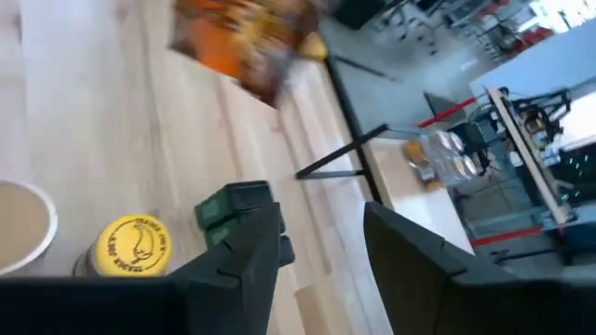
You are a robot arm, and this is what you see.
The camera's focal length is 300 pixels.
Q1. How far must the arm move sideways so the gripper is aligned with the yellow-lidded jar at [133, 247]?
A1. Something like 12.2 centimeters to the left.

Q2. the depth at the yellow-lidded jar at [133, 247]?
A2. Maybe 20.5 centimeters.

